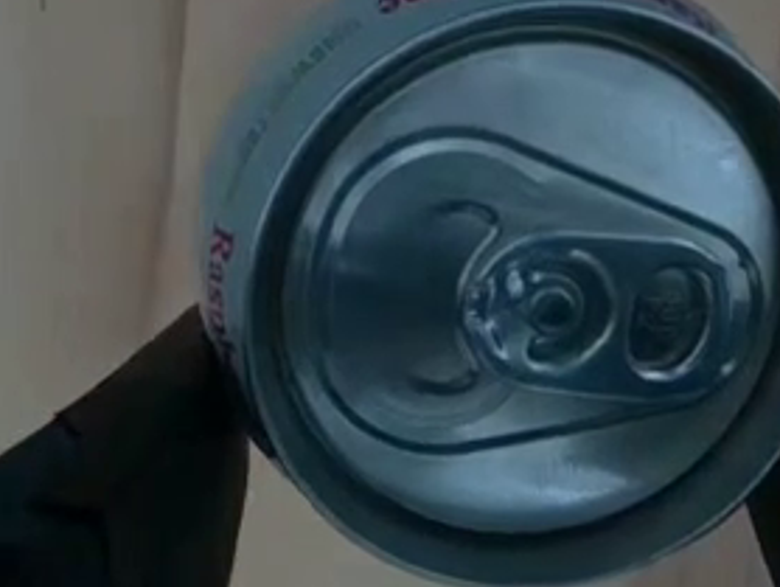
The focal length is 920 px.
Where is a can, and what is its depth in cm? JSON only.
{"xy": [520, 240], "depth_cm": 7.9}
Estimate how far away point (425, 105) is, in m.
0.079
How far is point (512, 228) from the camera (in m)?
0.080
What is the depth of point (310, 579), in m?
0.208
